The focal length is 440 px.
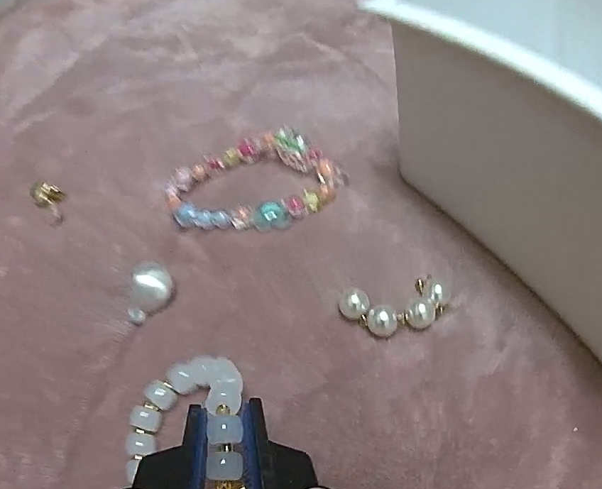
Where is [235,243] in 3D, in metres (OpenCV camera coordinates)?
(-0.029, -0.001, 0.194)

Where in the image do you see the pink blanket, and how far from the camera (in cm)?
(14,81), 29.3 cm

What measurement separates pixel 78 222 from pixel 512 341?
0.20 meters

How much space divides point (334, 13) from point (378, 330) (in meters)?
0.31

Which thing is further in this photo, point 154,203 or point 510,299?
point 154,203

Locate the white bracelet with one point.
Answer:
(167, 401)

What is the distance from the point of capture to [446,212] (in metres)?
0.20

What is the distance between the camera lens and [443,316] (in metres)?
0.17

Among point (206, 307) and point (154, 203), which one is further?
point (154, 203)

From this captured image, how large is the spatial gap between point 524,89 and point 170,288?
0.16 metres

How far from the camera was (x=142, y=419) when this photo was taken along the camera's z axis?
0.469 ft

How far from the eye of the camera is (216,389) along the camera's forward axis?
0.483 feet

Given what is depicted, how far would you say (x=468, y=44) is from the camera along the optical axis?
12.3 centimetres

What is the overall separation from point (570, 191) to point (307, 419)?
0.12 metres

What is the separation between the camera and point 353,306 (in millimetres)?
167

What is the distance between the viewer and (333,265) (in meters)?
0.18

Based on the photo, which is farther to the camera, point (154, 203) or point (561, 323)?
point (154, 203)

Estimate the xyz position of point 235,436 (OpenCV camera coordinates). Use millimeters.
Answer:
(-17, 51, 107)

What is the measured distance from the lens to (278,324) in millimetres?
166
